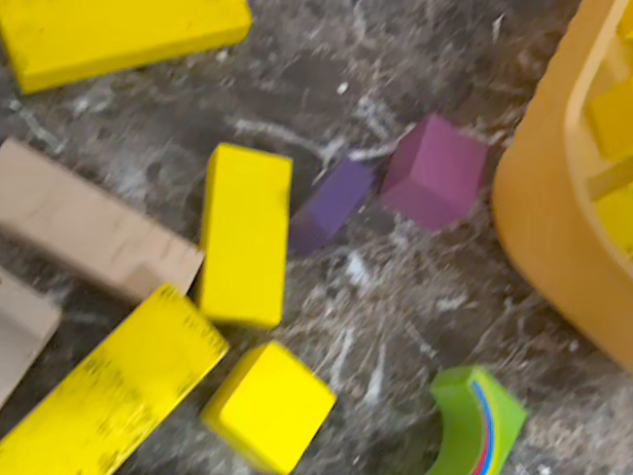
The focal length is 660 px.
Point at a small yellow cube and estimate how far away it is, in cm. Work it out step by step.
Location: (271, 403)
Endpoints: (230, 374), (310, 442)
Apparent size = sqrt((310 - 230)**2 + (442 - 374)**2) = 105 px
True size ~ 3.4 cm
Depth = focal length * true size / apparent size = 660 * 3.4 / 105 = 21.4 cm
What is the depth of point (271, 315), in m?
0.237
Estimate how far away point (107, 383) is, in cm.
20.1
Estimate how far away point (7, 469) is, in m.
0.190
